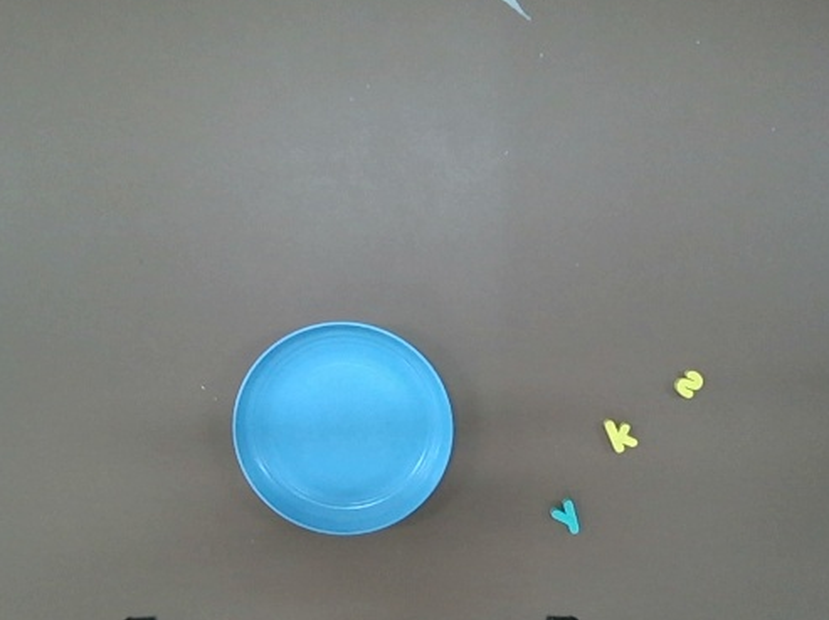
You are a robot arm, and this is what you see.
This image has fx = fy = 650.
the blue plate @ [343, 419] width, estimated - 19.6 cm.
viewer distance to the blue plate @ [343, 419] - 60.4 cm.
